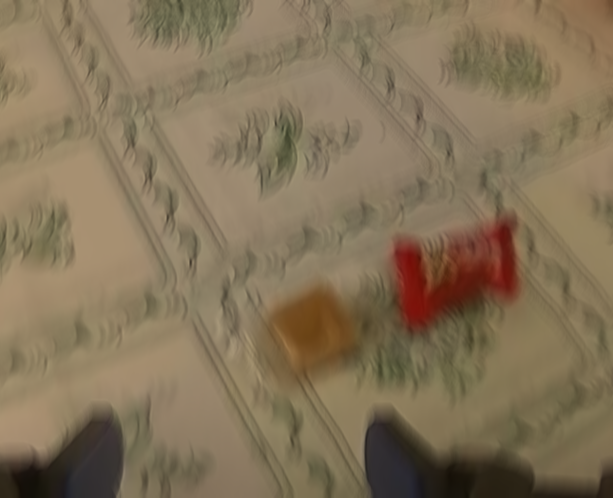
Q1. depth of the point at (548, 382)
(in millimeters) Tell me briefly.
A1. 204 millimeters, roughly.

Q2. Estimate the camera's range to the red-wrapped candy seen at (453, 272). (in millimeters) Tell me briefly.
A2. Maybe 206 millimeters.

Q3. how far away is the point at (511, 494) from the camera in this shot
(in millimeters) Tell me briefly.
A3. Roughly 88 millimeters from the viewpoint.

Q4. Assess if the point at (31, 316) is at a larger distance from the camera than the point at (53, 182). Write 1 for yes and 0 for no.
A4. 0

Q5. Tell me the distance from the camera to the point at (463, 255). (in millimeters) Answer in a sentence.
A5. It's roughly 207 millimeters from the lens.

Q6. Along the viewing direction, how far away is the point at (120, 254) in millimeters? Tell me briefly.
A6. 224 millimeters, roughly.

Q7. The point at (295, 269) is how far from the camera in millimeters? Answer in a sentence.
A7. I'd estimate 224 millimeters.

